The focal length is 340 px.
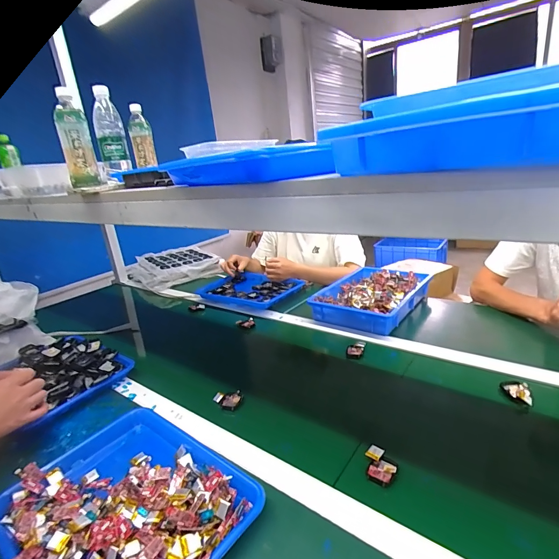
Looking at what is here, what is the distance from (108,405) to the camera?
0.698m

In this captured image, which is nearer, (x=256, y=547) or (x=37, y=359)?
(x=256, y=547)

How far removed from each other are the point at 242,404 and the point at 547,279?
0.844 meters

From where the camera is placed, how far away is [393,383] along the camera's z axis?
3.935 ft

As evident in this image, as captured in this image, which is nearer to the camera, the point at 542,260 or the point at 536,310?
the point at 536,310

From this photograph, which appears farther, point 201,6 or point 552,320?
point 201,6

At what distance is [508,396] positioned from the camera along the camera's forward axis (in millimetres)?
607

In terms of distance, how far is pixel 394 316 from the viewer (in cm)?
82.5

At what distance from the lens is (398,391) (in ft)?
3.889

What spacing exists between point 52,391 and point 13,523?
0.974ft

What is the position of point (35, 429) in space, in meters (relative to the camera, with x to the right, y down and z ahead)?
(-0.429, 0.264, 0.604)

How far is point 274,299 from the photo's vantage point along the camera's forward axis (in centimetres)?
102.8

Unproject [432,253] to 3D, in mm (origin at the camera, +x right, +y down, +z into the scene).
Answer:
(1156, -193, 2592)

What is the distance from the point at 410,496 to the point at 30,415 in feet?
2.048

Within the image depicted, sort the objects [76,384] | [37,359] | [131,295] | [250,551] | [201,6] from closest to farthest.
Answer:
1. [250,551]
2. [76,384]
3. [37,359]
4. [131,295]
5. [201,6]

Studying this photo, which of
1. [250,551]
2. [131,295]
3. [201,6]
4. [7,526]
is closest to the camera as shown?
[250,551]

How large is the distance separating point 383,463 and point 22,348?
917mm

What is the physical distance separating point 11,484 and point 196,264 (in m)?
0.945

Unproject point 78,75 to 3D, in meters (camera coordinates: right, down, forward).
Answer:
(-0.719, -0.730, 1.228)

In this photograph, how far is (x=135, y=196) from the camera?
0.517 meters

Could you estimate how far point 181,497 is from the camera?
1.485 feet

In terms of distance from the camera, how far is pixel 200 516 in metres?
0.420

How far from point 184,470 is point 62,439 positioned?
275mm
